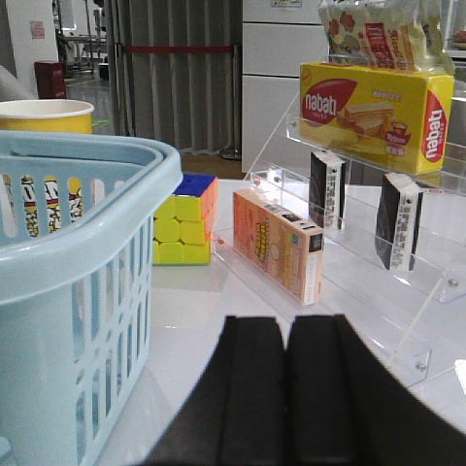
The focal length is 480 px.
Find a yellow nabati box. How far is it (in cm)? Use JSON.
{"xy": [372, 102], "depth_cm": 48.1}
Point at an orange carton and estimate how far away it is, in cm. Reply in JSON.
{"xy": [278, 246], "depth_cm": 51.4}
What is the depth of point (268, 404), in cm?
8.3
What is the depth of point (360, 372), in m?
0.090
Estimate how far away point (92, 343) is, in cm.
27.0
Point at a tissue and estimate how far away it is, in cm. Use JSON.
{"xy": [398, 221], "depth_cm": 40.9}
